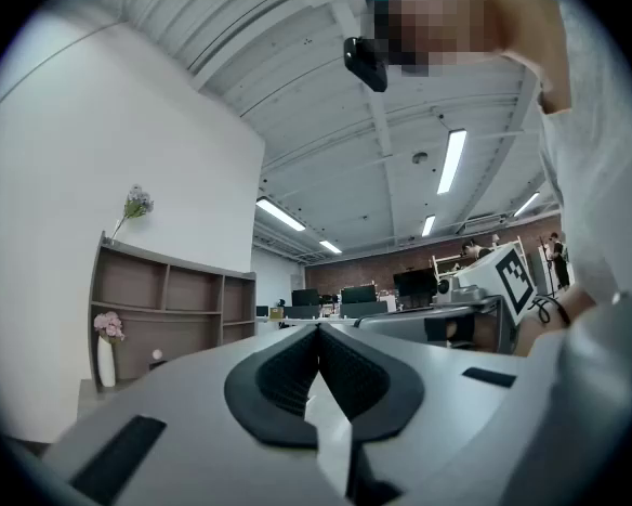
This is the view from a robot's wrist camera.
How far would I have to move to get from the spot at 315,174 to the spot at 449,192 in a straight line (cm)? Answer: 277.4 cm.
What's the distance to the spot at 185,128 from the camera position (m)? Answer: 0.778 m.
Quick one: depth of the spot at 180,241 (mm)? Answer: 765 mm.
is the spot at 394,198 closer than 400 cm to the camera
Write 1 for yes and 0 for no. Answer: 1
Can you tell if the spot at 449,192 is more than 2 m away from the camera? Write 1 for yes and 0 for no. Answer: 1
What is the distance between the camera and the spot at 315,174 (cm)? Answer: 232.0 cm.
